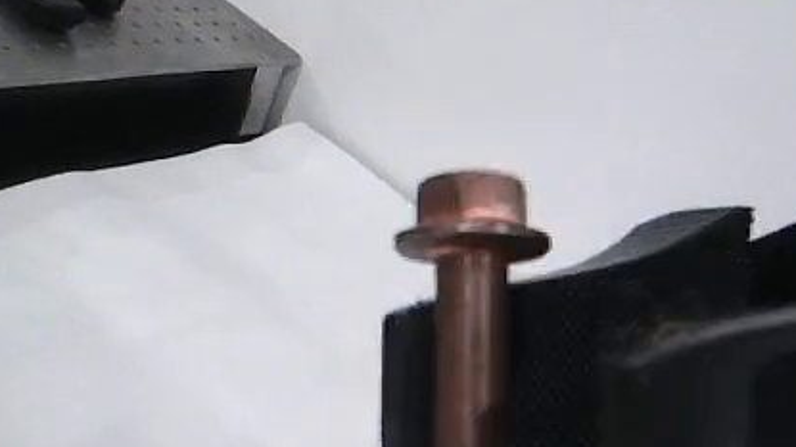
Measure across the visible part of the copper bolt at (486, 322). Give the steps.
Actual size ~ 3.2 cm
Edge pixels: (461, 173), (506, 442)
Apparent size = sqrt((506 - 461)**2 + (442 - 173)**2) = 273 px
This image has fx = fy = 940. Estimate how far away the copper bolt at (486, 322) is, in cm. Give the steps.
Depth = focal length * actual size / apparent size = 940 * 3.2 / 273 = 11.0 cm
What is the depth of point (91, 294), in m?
0.591
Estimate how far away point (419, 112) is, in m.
0.847
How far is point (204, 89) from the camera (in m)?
0.788
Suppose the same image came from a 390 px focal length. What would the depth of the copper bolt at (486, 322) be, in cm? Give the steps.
Depth = focal length * actual size / apparent size = 390 * 3.2 / 273 = 4.6 cm
